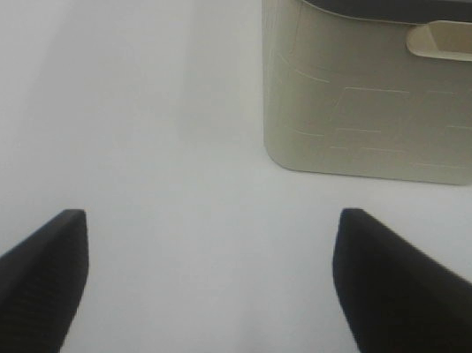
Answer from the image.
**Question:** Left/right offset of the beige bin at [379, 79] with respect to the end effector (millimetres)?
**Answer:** 121mm to the right.

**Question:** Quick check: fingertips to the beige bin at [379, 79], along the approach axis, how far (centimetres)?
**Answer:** 19.5cm.

